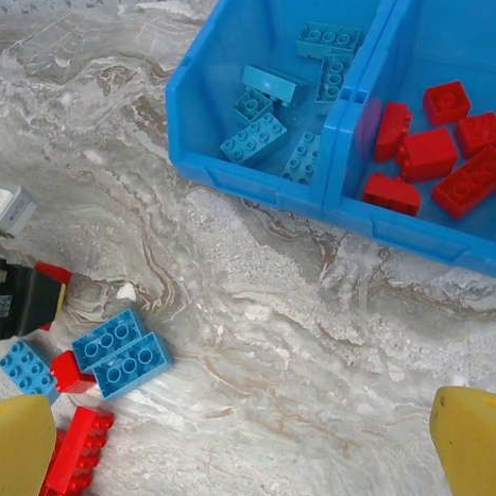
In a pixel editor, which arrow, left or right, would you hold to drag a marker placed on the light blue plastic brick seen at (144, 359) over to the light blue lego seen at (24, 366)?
left

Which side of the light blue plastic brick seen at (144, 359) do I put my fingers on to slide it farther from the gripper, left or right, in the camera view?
right

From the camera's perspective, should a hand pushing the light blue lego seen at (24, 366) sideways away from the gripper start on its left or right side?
right

